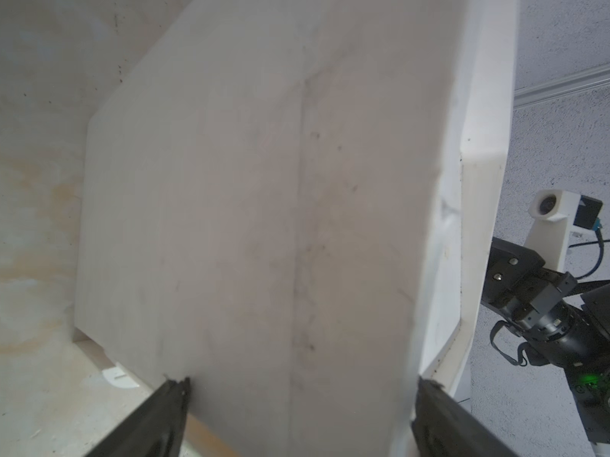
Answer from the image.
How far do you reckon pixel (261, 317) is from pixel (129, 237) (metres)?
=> 0.104 m
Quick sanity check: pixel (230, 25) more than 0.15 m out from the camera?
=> no
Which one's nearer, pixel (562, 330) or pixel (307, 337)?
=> pixel (307, 337)
